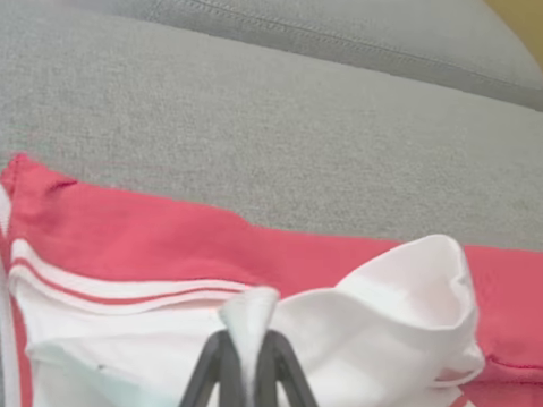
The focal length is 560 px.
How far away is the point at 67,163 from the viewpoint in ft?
0.752

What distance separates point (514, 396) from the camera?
0.207 m

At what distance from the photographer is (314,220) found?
0.830ft

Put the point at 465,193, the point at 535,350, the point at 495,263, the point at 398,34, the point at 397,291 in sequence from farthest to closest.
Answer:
the point at 398,34
the point at 465,193
the point at 495,263
the point at 535,350
the point at 397,291

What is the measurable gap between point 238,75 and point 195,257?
0.181 m

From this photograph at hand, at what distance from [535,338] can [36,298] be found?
0.189 m

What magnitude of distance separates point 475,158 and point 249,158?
164mm

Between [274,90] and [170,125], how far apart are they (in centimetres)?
9.3

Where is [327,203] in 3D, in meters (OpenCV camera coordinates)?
(0.026, 0.000, 0.267)

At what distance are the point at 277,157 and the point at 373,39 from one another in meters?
0.388

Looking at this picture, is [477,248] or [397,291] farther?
[477,248]

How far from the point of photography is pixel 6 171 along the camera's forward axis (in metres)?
0.196

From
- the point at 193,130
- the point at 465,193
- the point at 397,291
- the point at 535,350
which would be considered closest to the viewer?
the point at 397,291

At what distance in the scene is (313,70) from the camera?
1.318 ft

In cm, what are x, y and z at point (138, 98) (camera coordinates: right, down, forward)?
(-6.7, -5.2, 28.7)

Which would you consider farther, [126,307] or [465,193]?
[465,193]

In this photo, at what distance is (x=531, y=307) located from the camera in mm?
237

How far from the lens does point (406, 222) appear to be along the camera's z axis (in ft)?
0.911

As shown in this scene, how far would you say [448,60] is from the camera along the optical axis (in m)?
0.665

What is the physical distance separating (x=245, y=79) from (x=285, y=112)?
0.041m

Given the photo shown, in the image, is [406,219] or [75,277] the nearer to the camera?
[75,277]

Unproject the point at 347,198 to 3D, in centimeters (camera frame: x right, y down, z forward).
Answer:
(3.7, -0.2, 27.6)

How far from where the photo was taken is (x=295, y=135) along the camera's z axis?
30.8 cm
